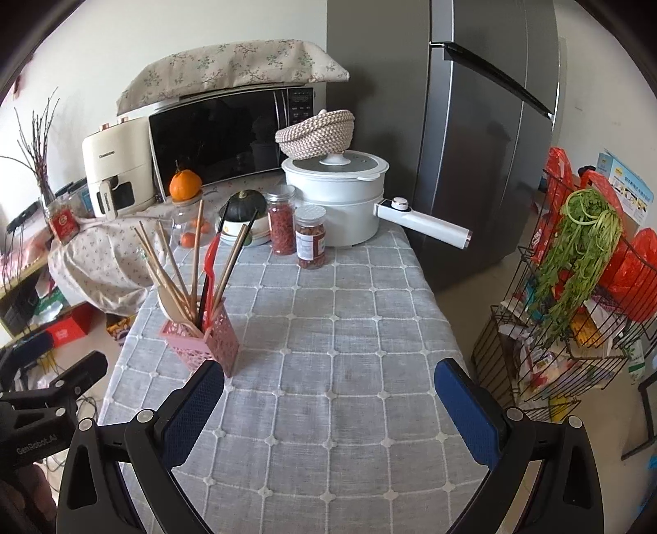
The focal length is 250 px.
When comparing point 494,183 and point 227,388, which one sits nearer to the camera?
point 227,388

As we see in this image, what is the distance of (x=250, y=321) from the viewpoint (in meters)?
0.412

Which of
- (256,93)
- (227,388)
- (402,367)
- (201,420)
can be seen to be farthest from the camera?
(256,93)

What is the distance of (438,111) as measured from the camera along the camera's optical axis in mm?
430

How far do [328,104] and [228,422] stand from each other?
1.034 metres

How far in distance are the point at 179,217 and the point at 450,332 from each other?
2.100 ft

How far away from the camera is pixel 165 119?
16.22 inches

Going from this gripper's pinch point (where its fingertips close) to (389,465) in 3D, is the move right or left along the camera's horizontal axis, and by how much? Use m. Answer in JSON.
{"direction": "right", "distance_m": 0.069}

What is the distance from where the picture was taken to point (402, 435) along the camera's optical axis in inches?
10.64

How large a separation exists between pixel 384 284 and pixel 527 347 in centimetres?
32.9

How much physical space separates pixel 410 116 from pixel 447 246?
401mm

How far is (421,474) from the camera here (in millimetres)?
226

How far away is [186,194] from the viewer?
480 mm

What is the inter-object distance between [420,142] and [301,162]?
299 mm

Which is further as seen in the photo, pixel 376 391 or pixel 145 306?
pixel 145 306

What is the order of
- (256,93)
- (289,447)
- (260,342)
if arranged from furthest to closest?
1. (256,93)
2. (260,342)
3. (289,447)

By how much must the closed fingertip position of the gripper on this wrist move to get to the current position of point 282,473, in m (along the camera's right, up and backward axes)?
(-0.057, -0.180, -0.106)

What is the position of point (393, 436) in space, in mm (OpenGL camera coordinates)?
(79, -184, -270)

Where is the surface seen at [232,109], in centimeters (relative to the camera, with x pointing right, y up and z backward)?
(-24.6, 45.3, -48.4)

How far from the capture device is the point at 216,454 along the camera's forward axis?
0.245m

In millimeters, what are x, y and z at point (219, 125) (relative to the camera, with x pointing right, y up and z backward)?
(-281, 414, -498)

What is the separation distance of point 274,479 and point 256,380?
0.144 meters

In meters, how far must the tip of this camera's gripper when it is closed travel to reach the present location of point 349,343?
0.260

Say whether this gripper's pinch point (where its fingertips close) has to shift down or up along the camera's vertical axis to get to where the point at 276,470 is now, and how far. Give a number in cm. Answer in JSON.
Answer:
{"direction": "down", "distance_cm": 17.8}

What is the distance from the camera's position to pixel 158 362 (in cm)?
33.7

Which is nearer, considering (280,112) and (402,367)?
(402,367)

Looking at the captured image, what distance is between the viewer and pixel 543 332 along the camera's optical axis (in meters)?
0.340
